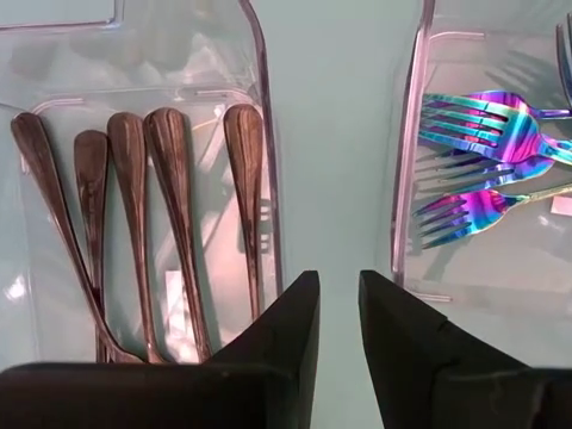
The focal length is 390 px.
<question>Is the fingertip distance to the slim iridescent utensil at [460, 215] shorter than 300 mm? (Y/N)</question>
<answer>Y.</answer>
